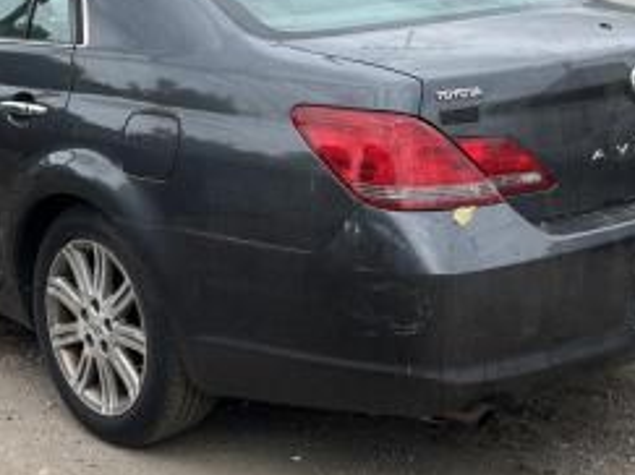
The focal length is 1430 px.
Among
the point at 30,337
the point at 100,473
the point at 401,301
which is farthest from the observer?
the point at 30,337

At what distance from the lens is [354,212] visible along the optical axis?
11.0 ft

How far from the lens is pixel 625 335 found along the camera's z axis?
11.8 feet

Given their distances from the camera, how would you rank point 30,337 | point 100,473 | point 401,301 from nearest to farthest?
point 401,301
point 100,473
point 30,337

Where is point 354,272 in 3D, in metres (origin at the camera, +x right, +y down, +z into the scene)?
(0.09, 0.08, 3.35)

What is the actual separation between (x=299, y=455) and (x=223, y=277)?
0.76 m

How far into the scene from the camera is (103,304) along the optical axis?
13.3 feet

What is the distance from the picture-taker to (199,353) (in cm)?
375

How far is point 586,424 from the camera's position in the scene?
426 centimetres

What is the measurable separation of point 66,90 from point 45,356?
0.85 m

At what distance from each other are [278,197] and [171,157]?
15.4 inches

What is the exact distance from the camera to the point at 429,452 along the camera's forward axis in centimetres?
413

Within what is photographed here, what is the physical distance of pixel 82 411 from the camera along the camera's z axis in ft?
14.0

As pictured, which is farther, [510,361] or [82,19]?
[82,19]

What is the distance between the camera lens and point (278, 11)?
3916mm

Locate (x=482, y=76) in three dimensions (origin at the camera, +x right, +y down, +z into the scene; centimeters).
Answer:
(40, -39, 342)

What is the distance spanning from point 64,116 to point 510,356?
1486 millimetres

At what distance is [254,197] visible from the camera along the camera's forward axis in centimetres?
350

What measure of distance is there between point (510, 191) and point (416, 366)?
18.7 inches

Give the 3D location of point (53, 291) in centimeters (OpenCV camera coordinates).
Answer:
(-78, 16, 424)

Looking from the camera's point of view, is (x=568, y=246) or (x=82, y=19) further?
(x=82, y=19)

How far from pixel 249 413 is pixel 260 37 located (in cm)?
128

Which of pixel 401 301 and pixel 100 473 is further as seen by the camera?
pixel 100 473
